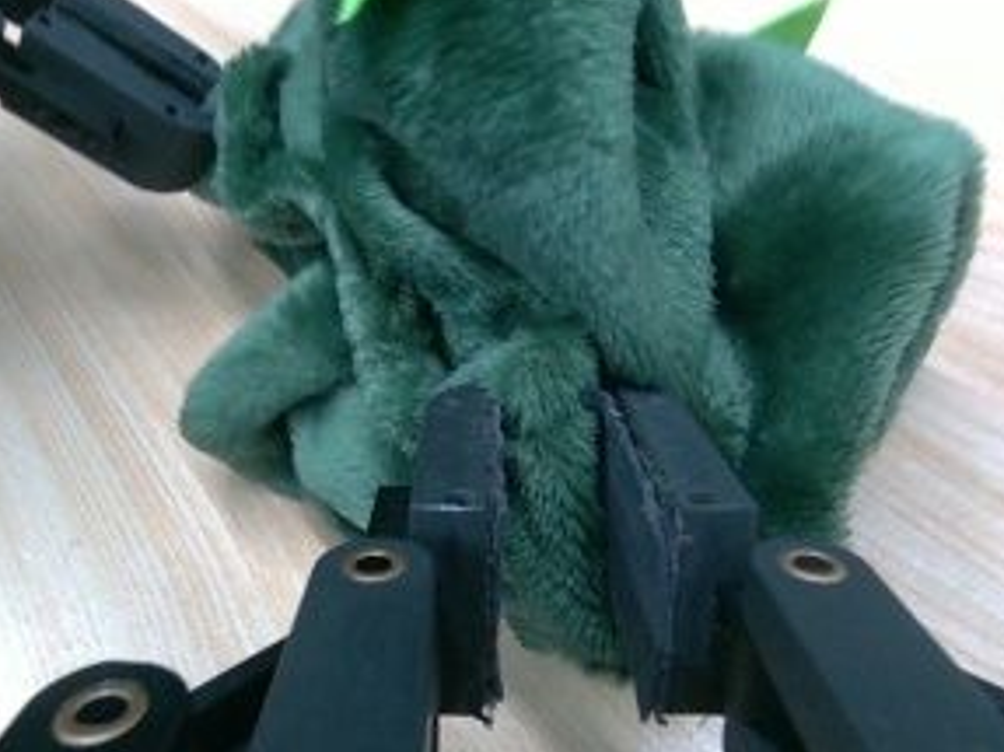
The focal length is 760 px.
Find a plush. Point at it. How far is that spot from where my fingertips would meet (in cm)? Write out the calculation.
Where the fingertips would meet: at (541, 439), depth ≈ 11.2 cm
Plush: at (578, 197), depth ≈ 10.6 cm
Forward = object depth − fingertip depth = 10.6 − 11.2 = -0.6 cm
Right of the fingertips ≈ 0.5 cm
Down from the fingertips ≈ -3.4 cm
Straight-line distance = √(forward² + right² + down²) = √((-0.6)² + 0.5² + (-3.4)²) = 3.5 cm
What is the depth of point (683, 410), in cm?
8.9
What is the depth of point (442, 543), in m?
0.073
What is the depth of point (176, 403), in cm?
18.3
